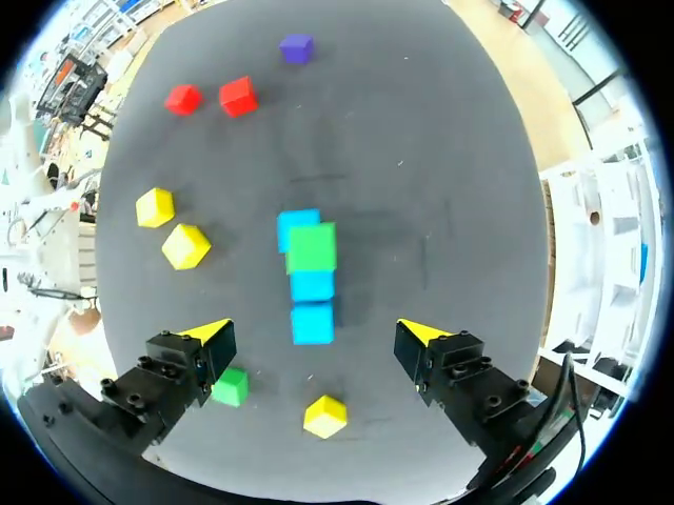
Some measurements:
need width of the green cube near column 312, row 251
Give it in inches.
~1.2 inches
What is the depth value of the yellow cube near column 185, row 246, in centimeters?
~17.5 centimeters
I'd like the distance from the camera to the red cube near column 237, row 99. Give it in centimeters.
~18.1 centimeters
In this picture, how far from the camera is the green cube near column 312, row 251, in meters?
~0.140 meters
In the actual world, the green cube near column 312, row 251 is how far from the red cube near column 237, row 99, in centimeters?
~17.9 centimeters
